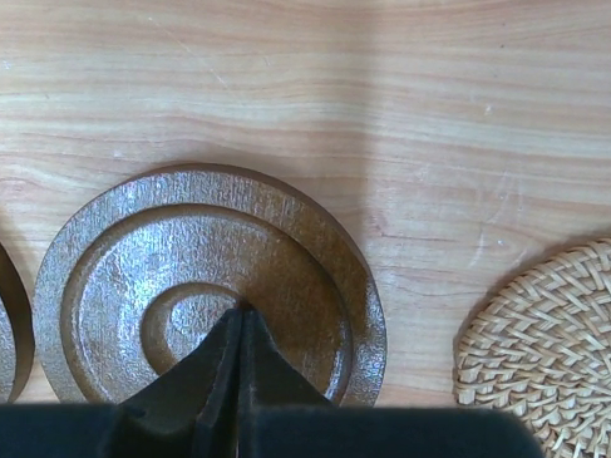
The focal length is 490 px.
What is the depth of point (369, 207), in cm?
13.8
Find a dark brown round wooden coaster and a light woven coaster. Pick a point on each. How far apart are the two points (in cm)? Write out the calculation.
Dark brown round wooden coaster: pixel (185, 241), depth ≈ 14.1 cm
Light woven coaster: pixel (566, 348), depth ≈ 14.2 cm
Difference in the image plane ≈ 11.6 cm
Depth difference = 14.2 − 14.1 = 0.1 cm
Distance = √(difference in the image plane² + depth difference²) = √(11.6² + 0.1²) = 11.6 cm
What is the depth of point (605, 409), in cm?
14.5
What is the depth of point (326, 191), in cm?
13.8
